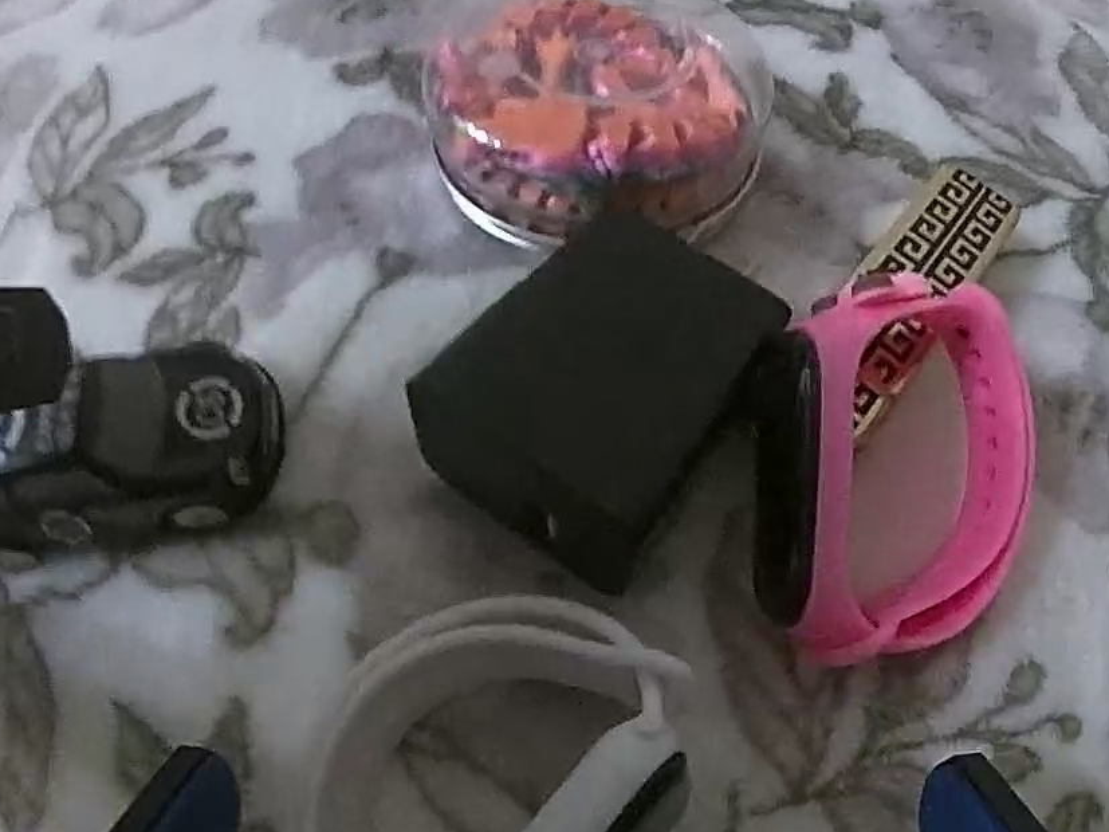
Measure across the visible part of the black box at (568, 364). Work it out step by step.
Physical span ~ 4.0 cm
Endpoints: (486, 309), (704, 455)
Span in pixels = sqrt((704 - 486)**2 + (455 - 309)**2) = 262 px
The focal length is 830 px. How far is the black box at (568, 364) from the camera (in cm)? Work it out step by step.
Distance = focal length * physical span / span in pixels = 830 * 4.0 / 262 = 12.7 cm
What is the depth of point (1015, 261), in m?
0.162
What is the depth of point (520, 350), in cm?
12.0
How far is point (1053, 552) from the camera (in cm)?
13.9
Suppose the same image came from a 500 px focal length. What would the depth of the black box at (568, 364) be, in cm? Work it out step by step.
Distance = focal length * physical span / span in pixels = 500 * 4.0 / 262 = 7.6 cm
